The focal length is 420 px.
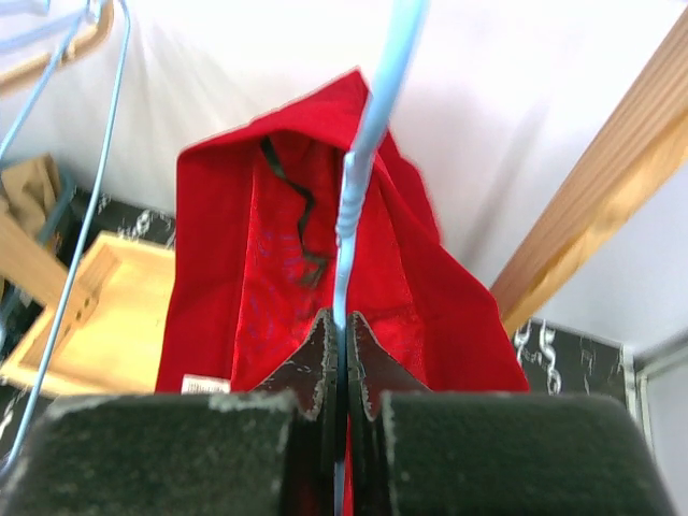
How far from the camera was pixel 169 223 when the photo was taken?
2.443ft

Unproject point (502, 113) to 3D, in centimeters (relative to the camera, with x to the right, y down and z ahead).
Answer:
(15.2, -14.7, 41.2)

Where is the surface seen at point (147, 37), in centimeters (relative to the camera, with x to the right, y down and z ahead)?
(-22.0, -24.8, 45.8)

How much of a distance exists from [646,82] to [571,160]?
283 mm

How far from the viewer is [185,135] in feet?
1.871

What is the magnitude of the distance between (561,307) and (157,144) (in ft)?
2.129

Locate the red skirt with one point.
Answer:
[253,269]

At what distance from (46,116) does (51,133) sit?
0.135 ft

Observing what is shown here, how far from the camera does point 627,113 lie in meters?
0.183

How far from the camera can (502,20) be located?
346 mm

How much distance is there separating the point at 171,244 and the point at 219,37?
0.390 metres

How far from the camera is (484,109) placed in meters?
0.414

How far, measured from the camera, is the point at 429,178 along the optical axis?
1.665 feet

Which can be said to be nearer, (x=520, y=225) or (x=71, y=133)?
(x=520, y=225)

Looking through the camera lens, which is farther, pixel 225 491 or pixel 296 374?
pixel 296 374

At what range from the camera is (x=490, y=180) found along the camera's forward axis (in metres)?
0.482

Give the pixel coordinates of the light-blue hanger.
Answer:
[363, 151]

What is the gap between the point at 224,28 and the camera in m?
0.424

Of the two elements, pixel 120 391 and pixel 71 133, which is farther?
pixel 71 133
